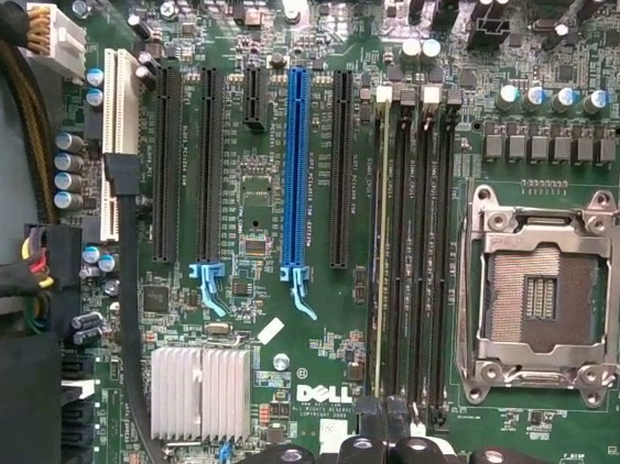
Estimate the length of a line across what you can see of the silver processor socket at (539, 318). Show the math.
Actual span ≈ 8.3 cm
Edge pixels: (538, 387), (543, 209)
Apparent span = √((543 − 538)² + (387 − 209)²) = 178 px
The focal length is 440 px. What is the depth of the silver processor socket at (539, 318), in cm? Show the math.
Depth = focal length × actual span ÷ apparent span = 440 × 8.3 ÷ 178 = 20.5 cm
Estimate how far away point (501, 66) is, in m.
0.202
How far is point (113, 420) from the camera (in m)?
0.210
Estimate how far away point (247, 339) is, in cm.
20.7
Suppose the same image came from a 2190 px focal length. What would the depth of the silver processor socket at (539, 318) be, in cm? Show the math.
Depth = focal length × actual span ÷ apparent span = 2190 × 8.3 ÷ 178 = 102.1 cm
